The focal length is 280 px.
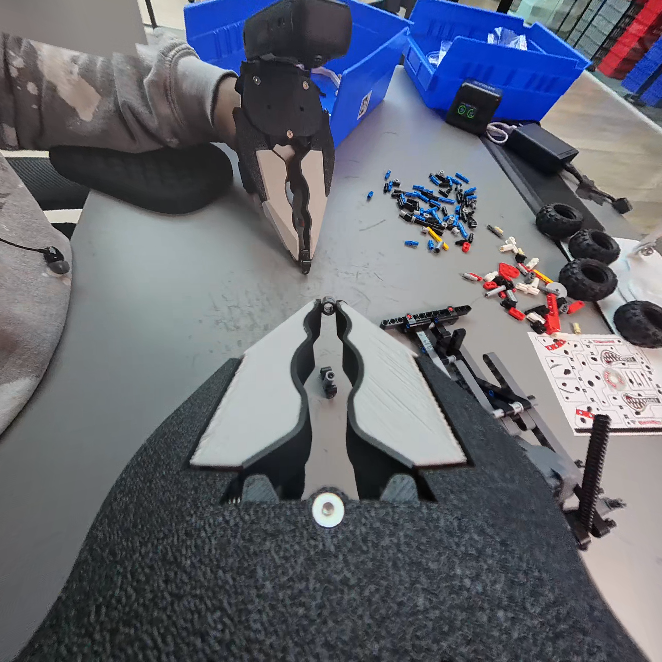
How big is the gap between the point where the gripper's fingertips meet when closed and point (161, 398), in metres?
0.15

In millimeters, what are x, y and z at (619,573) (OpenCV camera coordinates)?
(209, 176, 201)

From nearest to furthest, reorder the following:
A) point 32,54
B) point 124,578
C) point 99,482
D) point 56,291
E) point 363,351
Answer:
1. point 124,578
2. point 363,351
3. point 99,482
4. point 56,291
5. point 32,54

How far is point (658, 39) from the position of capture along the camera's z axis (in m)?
3.21

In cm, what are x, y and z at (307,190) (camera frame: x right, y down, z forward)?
(-2.3, -13.7, 27.2)

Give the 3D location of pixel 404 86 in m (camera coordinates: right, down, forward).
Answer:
(0.154, -0.508, 0.576)

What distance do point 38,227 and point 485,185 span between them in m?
0.55

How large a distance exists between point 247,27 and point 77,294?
0.852 feet

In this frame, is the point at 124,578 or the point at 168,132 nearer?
the point at 124,578

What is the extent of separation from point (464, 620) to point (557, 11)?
6595 mm

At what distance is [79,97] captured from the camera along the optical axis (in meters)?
0.27

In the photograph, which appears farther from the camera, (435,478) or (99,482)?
(99,482)

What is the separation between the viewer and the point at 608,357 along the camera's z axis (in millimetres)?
299

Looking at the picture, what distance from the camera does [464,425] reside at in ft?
0.24

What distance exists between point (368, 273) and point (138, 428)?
0.811 ft

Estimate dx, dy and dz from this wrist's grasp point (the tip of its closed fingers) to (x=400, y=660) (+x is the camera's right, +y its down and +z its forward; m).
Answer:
(0.009, 0.058, -0.116)

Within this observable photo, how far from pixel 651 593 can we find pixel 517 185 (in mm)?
500

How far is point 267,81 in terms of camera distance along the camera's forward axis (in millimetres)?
232

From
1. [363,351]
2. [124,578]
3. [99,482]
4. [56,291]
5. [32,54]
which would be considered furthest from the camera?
[32,54]

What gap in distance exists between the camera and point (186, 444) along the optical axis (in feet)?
0.22

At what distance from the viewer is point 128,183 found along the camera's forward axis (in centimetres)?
29.0

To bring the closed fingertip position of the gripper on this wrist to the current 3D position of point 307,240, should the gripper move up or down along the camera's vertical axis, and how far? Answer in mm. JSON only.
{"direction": "up", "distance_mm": 80}

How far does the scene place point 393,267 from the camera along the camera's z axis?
317 millimetres

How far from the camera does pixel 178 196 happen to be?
296 millimetres

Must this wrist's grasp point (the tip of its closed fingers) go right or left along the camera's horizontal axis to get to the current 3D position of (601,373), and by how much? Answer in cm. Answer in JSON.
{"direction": "right", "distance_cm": 28.1}

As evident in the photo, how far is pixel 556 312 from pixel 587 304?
0.213ft

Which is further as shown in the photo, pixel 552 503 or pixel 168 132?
pixel 168 132
